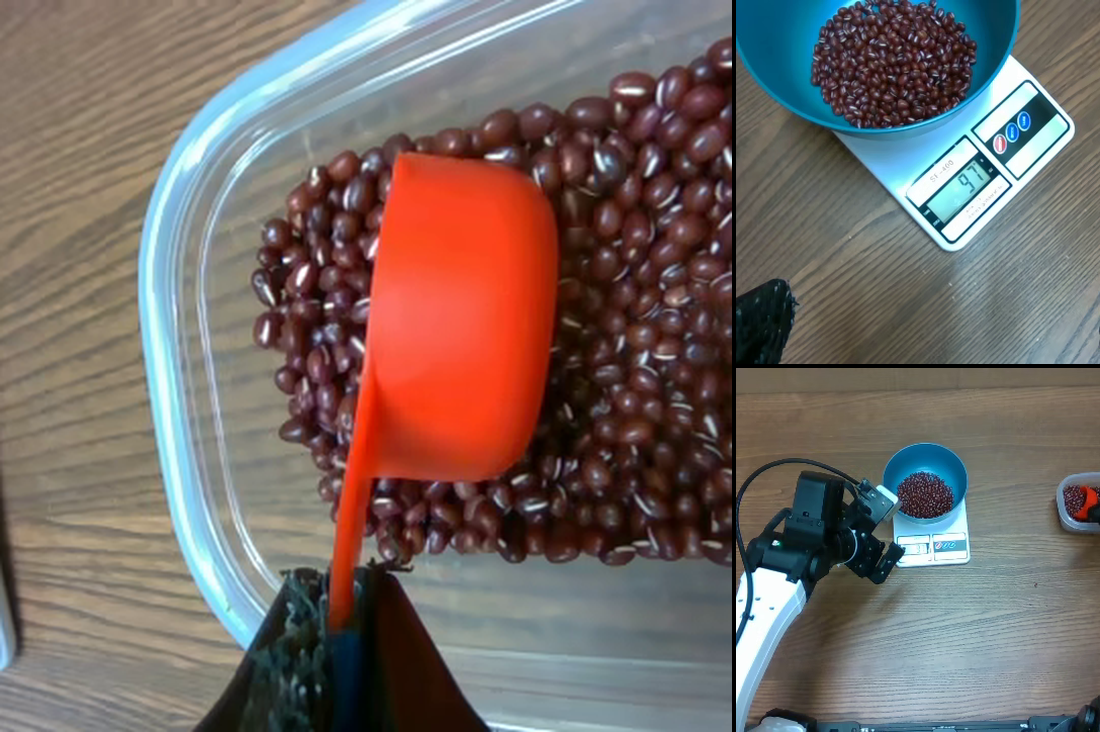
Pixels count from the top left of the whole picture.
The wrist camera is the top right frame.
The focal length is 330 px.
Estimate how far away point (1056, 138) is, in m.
0.27
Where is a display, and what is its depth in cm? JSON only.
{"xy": [964, 192], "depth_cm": 25.7}
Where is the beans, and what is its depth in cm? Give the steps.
Location: (894, 61)
Opposite edges: (812, 64), (974, 64)
Apparent size = 974 − 812 = 162 px
Real size ≈ 11.9 cm
Depth = focal length × real size ÷ apparent size = 330 × 11.9 ÷ 162 = 24.2 cm
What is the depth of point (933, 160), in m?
0.26
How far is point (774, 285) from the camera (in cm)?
8.7
